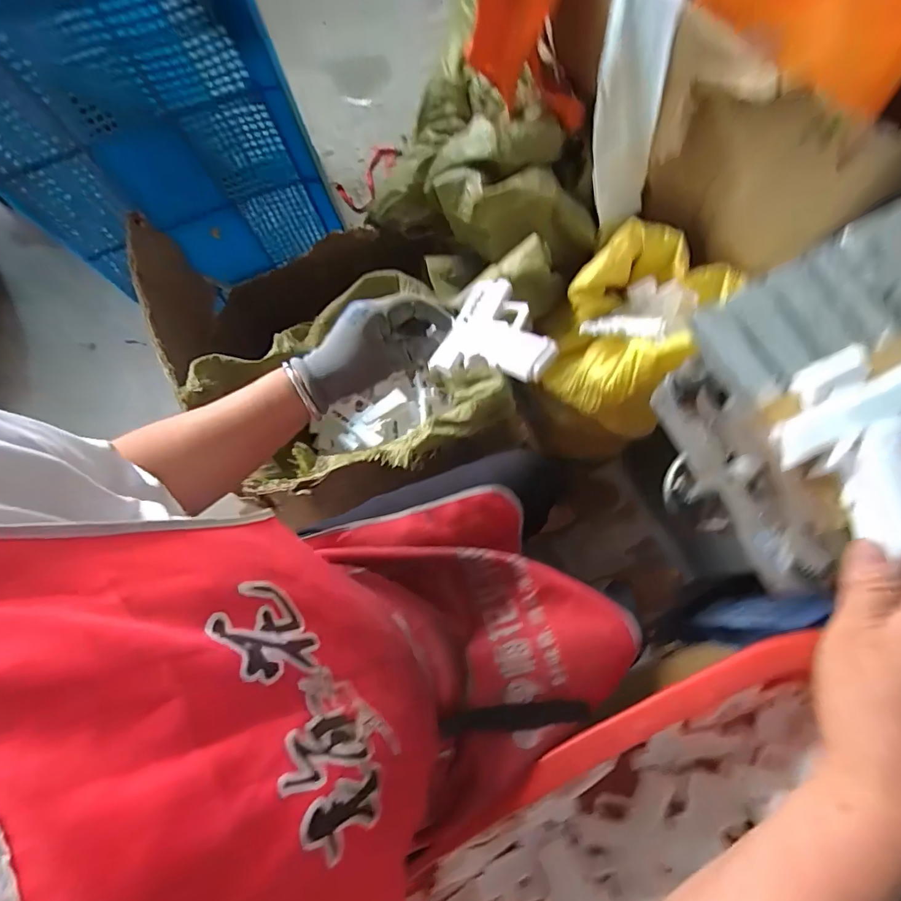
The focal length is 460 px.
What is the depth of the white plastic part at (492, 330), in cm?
45.2
